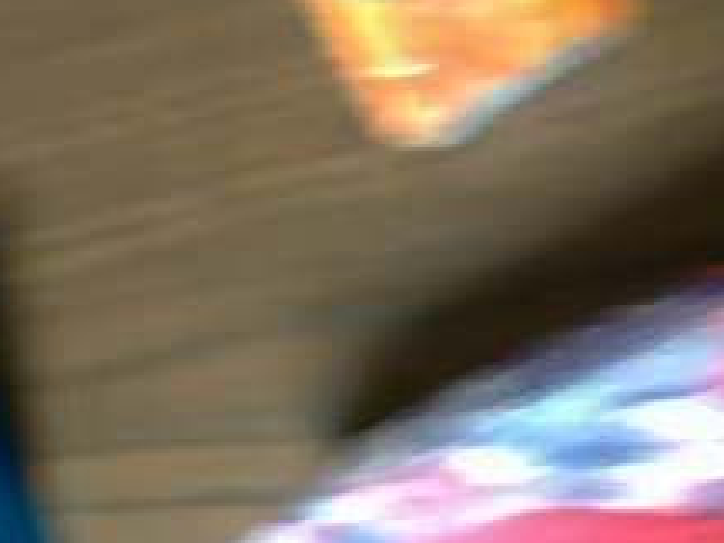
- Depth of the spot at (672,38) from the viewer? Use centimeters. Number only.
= 23.1
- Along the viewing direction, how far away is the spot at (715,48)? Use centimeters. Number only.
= 22.8
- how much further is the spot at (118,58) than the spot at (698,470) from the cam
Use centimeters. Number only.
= 9.3
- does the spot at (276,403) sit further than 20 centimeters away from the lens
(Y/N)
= Y
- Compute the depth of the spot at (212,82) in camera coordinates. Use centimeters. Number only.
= 26.6
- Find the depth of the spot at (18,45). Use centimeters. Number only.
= 28.1
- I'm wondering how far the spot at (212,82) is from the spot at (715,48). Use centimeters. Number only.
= 11.6
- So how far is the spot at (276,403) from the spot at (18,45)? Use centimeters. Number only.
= 10.4
